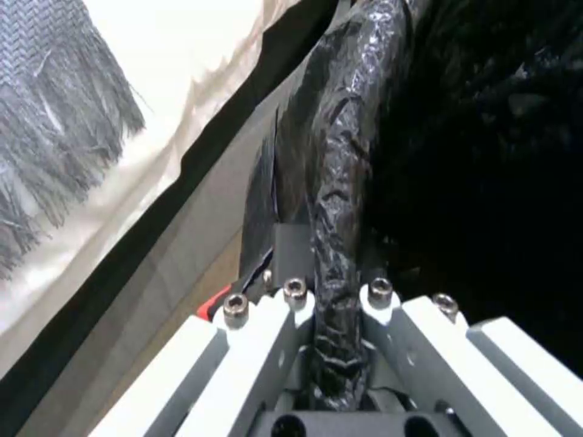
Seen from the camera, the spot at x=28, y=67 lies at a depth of 269 mm.
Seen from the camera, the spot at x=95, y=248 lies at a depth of 362 mm.
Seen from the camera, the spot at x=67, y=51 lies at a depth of 295 mm.
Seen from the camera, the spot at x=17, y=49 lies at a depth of 265 mm.
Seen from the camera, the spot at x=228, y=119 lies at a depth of 622 mm.
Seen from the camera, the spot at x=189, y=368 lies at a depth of 71 mm.
